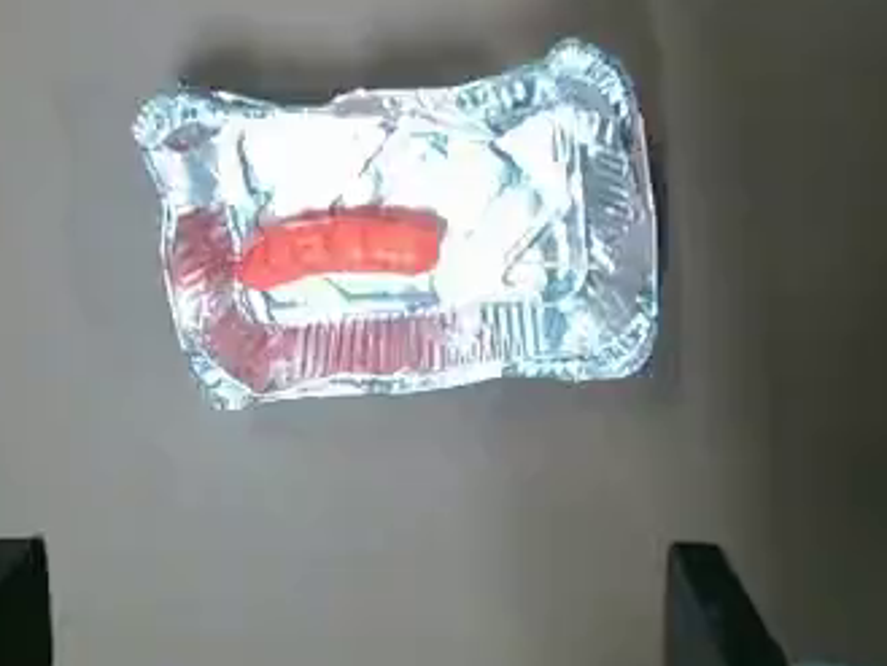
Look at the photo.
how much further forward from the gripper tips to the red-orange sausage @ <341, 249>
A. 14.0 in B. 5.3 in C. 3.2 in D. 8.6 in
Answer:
A
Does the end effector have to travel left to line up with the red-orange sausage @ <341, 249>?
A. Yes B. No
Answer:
A
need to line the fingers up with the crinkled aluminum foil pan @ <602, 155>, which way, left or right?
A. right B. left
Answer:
A
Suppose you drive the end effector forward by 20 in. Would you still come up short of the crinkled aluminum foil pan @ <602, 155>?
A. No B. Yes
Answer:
A
